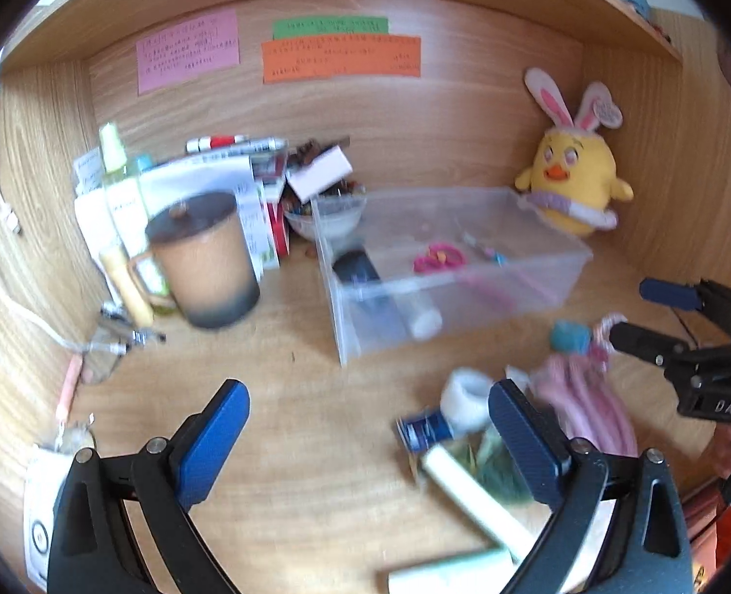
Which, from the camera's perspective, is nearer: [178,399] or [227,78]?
[178,399]

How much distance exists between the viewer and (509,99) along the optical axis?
358 mm

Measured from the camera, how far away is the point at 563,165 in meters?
0.333

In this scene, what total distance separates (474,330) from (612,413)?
149mm

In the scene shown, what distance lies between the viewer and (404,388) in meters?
0.223

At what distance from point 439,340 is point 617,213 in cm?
40.7

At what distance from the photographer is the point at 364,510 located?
152 millimetres

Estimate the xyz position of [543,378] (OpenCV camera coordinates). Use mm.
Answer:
(120, 55, 172)

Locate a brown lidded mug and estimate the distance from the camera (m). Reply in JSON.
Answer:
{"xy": [204, 264], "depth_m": 0.221}

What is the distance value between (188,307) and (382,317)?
0.178 metres

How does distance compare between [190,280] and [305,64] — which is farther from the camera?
[305,64]

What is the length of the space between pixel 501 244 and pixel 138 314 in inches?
18.08

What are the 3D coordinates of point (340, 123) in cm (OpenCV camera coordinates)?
(-3.4, -23.4, 35.4)

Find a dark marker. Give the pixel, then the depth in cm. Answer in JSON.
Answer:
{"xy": [358, 271], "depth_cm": 19.8}

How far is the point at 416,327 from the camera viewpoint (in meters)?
0.241

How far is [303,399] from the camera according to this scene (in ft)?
0.711

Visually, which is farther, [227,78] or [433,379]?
[227,78]

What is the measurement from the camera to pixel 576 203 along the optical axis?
0.320 metres

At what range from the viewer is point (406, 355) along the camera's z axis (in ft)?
0.810
